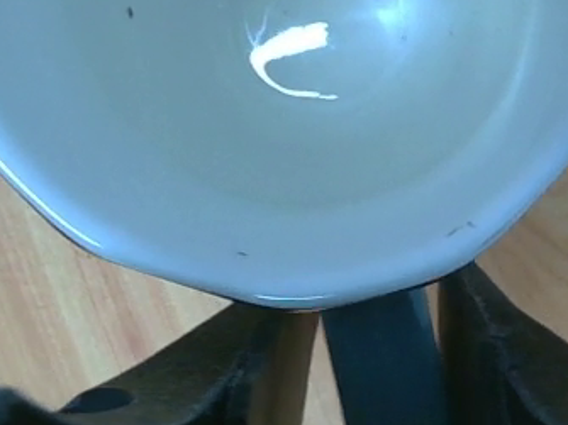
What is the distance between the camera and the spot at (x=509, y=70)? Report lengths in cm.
around 8.9cm
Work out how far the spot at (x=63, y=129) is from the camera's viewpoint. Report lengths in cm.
around 9.4cm
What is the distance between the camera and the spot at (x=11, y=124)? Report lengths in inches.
around 3.6in
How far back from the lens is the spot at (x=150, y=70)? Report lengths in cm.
around 10.3cm
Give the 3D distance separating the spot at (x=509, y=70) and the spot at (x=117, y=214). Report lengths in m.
around 0.051m
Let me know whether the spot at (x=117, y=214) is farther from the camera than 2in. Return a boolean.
true
